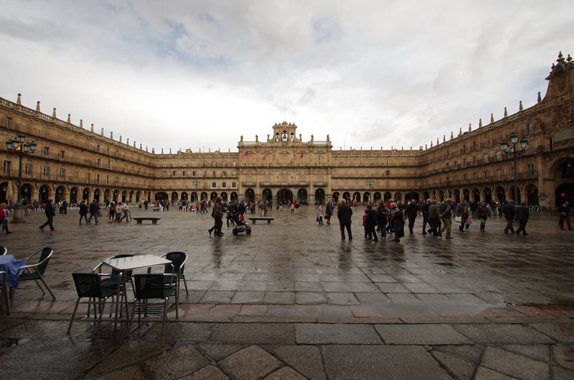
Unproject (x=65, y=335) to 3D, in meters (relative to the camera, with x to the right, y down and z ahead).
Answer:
(-2.24, 1.47, 2.96)

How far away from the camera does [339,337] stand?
2881 millimetres

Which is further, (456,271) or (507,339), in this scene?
(456,271)

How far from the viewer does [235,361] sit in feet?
8.13

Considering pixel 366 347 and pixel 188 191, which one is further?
pixel 188 191

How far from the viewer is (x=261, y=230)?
12492mm

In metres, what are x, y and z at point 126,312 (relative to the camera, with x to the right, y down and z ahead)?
(-1.70, 1.31, 3.12)

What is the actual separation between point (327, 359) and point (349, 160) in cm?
5545

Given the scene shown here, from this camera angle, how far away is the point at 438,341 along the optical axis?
2.82 m

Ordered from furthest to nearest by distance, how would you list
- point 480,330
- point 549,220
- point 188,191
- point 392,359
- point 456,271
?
point 188,191
point 549,220
point 456,271
point 480,330
point 392,359

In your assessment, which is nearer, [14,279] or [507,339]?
[507,339]

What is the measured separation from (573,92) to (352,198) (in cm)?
3445

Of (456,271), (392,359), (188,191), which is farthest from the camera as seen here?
(188,191)

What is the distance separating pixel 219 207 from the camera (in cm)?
1009

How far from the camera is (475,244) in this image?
28.4 feet

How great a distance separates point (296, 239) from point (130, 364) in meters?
7.21

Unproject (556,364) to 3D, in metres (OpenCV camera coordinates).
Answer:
(2.24, 1.45, 2.44)

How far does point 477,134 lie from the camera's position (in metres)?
37.5

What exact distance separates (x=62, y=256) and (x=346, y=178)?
2036 inches

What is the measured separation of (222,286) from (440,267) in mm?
4211

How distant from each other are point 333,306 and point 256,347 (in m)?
1.34

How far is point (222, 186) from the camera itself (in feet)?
192

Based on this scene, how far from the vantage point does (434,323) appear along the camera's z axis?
3205 mm
